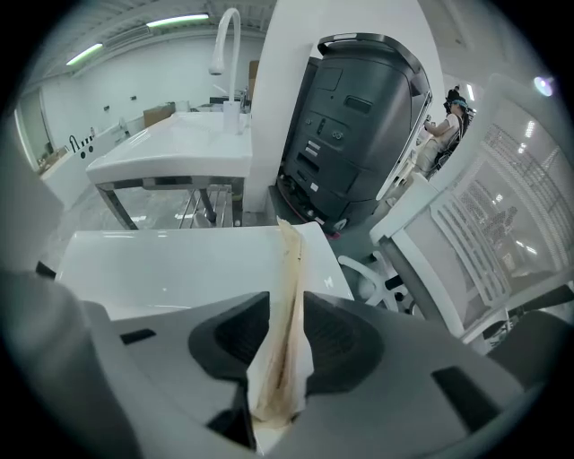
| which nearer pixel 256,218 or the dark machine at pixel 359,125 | the dark machine at pixel 359,125 |
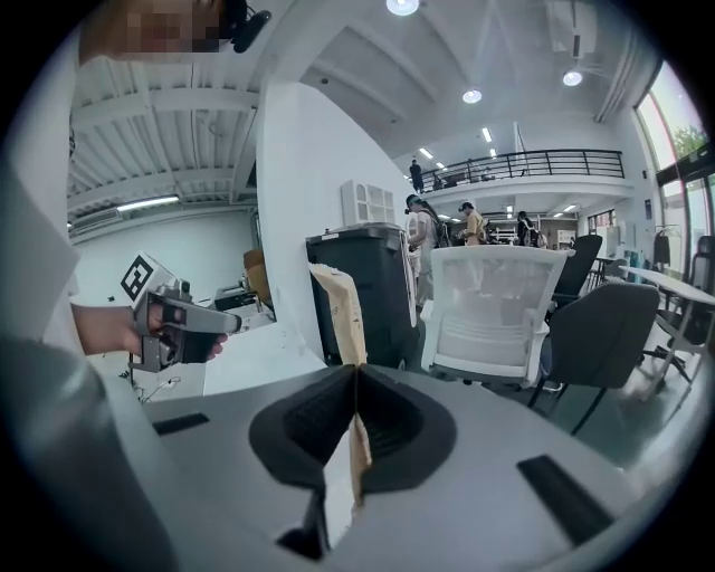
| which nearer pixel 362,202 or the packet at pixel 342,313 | the packet at pixel 342,313 |
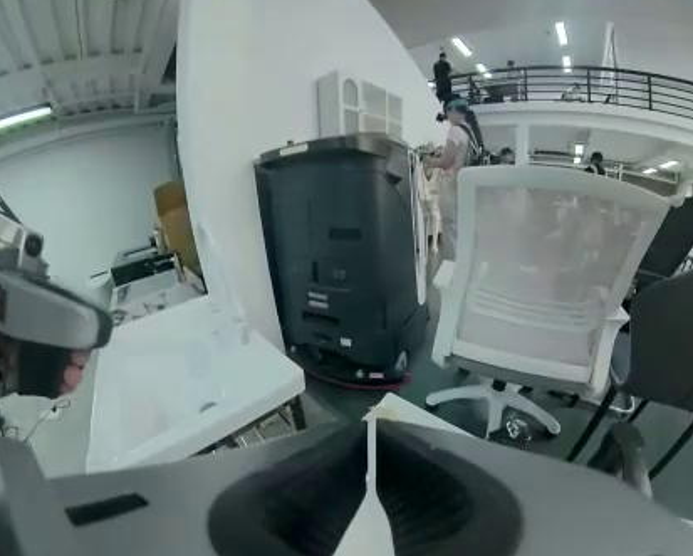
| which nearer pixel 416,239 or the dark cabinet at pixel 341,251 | the dark cabinet at pixel 341,251 |
